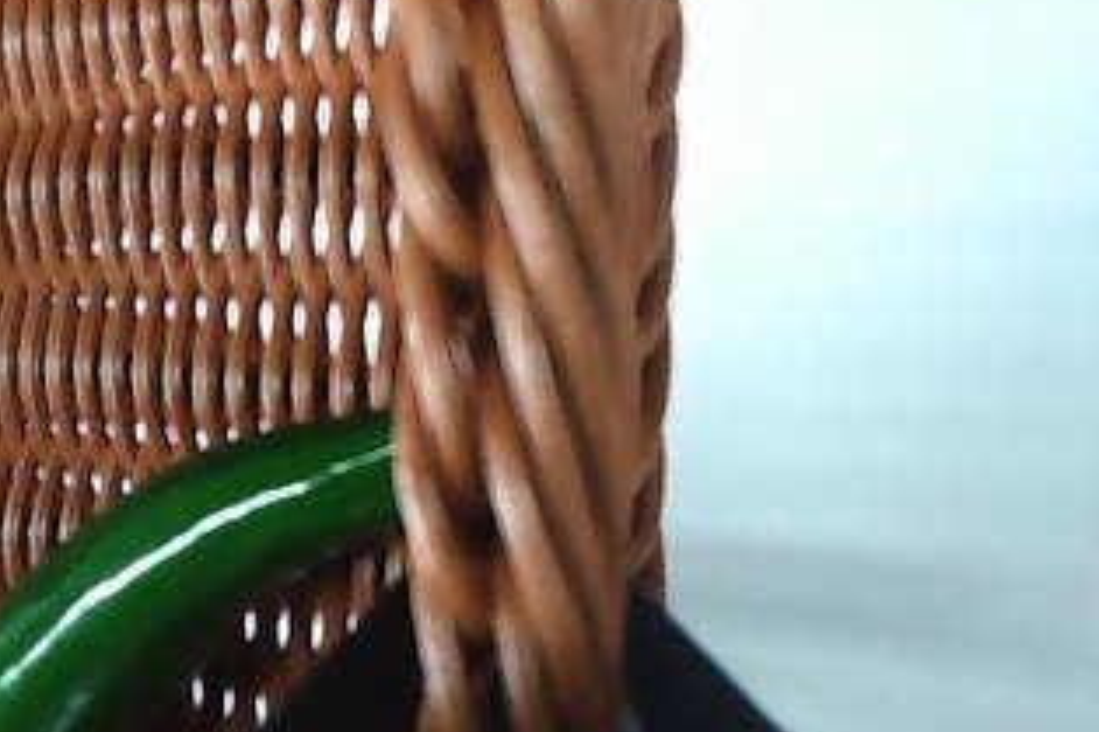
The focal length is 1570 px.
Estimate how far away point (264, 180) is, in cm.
21.1
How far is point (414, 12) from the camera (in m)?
0.105
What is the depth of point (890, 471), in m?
0.303
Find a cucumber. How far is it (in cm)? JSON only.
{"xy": [85, 653], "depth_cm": 16.0}
